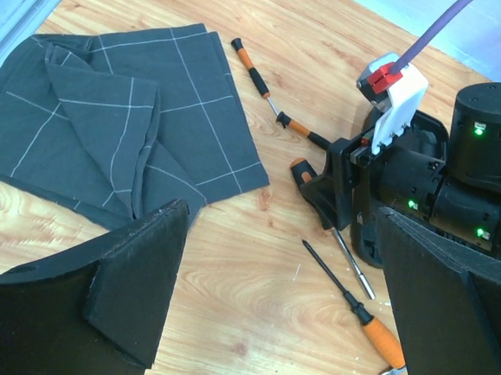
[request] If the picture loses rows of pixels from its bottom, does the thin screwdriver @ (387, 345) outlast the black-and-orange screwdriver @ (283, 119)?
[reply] no
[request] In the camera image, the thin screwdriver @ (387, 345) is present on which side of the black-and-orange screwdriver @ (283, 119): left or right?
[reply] right
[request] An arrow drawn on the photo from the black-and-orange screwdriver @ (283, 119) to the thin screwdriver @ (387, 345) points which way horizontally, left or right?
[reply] right
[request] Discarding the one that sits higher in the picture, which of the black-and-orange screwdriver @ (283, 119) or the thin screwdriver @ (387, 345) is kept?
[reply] the thin screwdriver
